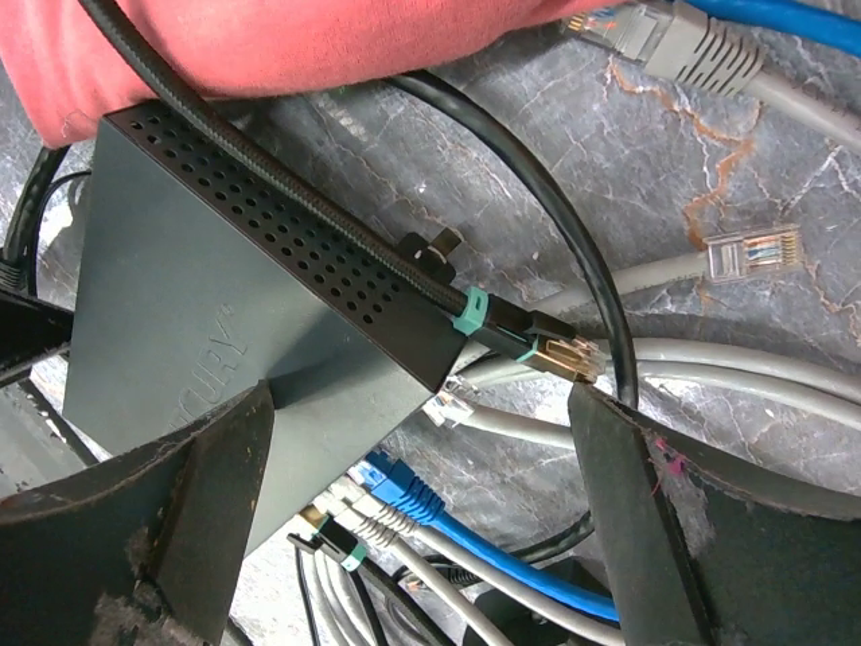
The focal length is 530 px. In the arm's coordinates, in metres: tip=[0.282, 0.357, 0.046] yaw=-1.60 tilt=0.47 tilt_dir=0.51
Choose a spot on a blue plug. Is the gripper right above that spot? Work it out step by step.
Blue plug: pixel (405, 494)
Going straight down, the gripper lands at: (421, 397)
Offset right in the picture ≈ -0.008 m
Offset up in the picture ≈ -0.044 m
Picture right, in the arm's axes = (cos(yaw), sin(yaw)) = (cos(-1.60), sin(-1.60)) = (-0.029, -1.000)
Picture up, in the arm's axes = (-sin(yaw), cos(yaw)) = (1.000, -0.029)
Move = offset right × picture right + offset up × picture up = -0.008 × (-0.029, -1.000) + (-0.044) × (1.000, -0.029) = (-0.044, 0.009) m
New position = tip + move = (0.282, 0.357) + (-0.044, 0.009) = (0.238, 0.366) m
Distance to move = √((-0.044)² + 0.009²) = 0.045 m
Lined up (within 0.02 m)? 0.045 ≥ 0.02, so no
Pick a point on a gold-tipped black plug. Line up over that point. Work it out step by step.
Gold-tipped black plug: pixel (558, 353)
Going straight down, the gripper lands at: (421, 397)
Offset right in the picture ≈ 0.037 m
Offset up in the picture ≈ 0.015 m
Picture right, in the arm's axes = (cos(yaw), sin(yaw)) = (cos(-1.60), sin(-1.60)) = (-0.029, -1.000)
Picture up, in the arm's axes = (-sin(yaw), cos(yaw)) = (1.000, -0.029)
Move = offset right × picture right + offset up × picture up = 0.037 × (-0.029, -1.000) + 0.015 × (1.000, -0.029) = (0.014, -0.037) m
New position = tip + move = (0.282, 0.357) + (0.014, -0.037) = (0.296, 0.320) m
Distance to move = √(0.014² + (-0.037)²) = 0.040 m
Lined up before the move (within 0.02 m)? 0.040 ≥ 0.02, so no
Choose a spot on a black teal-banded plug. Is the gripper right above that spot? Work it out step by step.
Black teal-banded plug: pixel (323, 537)
Going straight down, the gripper lands at: (421, 397)
Offset right in the picture ≈ -0.042 m
Offset up in the picture ≈ -0.077 m
Picture right, in the arm's axes = (cos(yaw), sin(yaw)) = (cos(-1.60), sin(-1.60)) = (-0.029, -1.000)
Picture up, in the arm's axes = (-sin(yaw), cos(yaw)) = (1.000, -0.029)
Move = offset right × picture right + offset up × picture up = -0.042 × (-0.029, -1.000) + (-0.077) × (1.000, -0.029) = (-0.076, 0.044) m
New position = tip + move = (0.282, 0.357) + (-0.076, 0.044) = (0.206, 0.401) m
Distance to move = √((-0.076)² + 0.044²) = 0.088 m
Lined up (within 0.02 m)? 0.088 ≥ 0.02, so no
